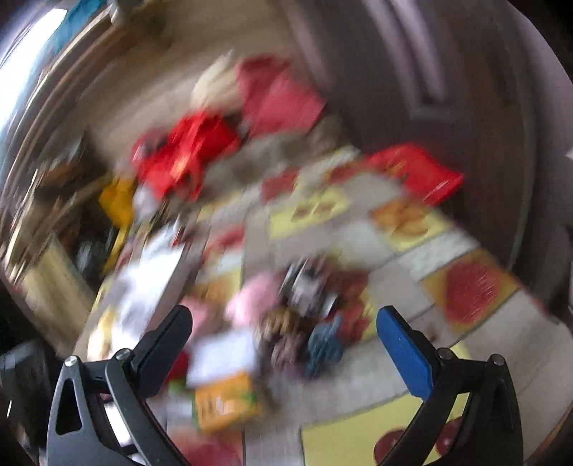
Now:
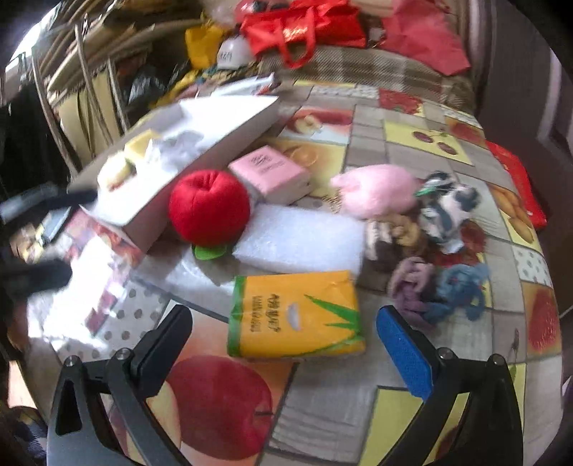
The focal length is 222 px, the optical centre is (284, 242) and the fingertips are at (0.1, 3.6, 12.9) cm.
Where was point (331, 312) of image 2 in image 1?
[237, 396]
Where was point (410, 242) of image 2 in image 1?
[285, 328]
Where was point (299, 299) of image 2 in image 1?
[220, 396]
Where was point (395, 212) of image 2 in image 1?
[270, 311]
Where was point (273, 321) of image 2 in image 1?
[211, 412]
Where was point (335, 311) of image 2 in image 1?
[239, 395]
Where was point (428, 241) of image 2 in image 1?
[299, 320]
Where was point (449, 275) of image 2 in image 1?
[311, 342]
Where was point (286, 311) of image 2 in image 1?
[216, 405]
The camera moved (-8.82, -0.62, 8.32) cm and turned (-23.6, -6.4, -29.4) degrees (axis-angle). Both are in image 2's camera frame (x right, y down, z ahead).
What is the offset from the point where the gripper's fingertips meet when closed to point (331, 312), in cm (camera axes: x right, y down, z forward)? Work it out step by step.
Same point in image 1: (237, 396)
Lens distortion: too large to triangulate
Estimated depth: about 11.0 cm
Right of the camera: about 2.5 cm
Down from the camera: about 3.7 cm
Offset = (right, down, depth) - fingertips = (2.5, 3.7, 11.0) - (0.1, 3.6, 12.9) = (2.4, 0.1, -1.9) cm
Between the fingers? maybe
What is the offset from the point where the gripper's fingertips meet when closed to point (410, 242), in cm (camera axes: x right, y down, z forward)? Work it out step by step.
Same point in image 1: (285, 328)
Lens distortion: too large to triangulate
Estimated depth: about 14.7 cm
Right of the camera: about 9.4 cm
Down from the camera: about 0.0 cm
Offset = (right, down, depth) - fingertips = (9.4, 0.0, 14.7) - (0.1, 3.6, 12.9) = (9.3, -3.6, 1.8) cm
Between the fingers? no
